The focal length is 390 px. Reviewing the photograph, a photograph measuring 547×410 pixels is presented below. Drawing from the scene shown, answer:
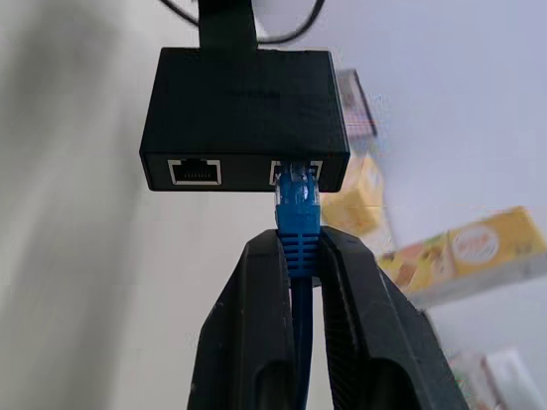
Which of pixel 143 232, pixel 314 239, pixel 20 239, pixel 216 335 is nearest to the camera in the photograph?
pixel 216 335

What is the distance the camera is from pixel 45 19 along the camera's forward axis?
22.8cm

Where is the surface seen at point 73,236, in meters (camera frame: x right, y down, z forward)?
(-0.096, 0.015, 0.185)

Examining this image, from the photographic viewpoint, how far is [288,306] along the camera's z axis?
68mm

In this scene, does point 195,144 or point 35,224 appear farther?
point 35,224

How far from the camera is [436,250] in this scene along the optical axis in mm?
429

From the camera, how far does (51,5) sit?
0.776 ft

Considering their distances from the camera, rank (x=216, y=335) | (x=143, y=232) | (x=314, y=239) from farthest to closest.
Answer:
(x=143, y=232) → (x=314, y=239) → (x=216, y=335)

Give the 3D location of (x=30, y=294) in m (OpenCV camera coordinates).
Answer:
(-0.100, 0.037, 0.156)

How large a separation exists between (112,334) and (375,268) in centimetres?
15.0

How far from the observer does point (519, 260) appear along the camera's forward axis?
0.380 m

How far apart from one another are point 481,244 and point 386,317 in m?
0.399

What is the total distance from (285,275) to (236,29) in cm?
12.7

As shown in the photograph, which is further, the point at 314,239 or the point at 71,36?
the point at 71,36

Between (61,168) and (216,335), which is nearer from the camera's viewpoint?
(216,335)

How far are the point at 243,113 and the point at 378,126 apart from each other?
702 millimetres

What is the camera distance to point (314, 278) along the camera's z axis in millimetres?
104

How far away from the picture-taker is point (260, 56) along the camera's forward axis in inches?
5.72

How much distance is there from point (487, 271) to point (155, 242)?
0.322 metres

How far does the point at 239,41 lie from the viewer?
16.0cm

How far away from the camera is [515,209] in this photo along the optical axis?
426 millimetres

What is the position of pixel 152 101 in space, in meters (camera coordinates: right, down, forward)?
(-0.040, -0.034, 0.127)

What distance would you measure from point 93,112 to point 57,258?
0.100 m
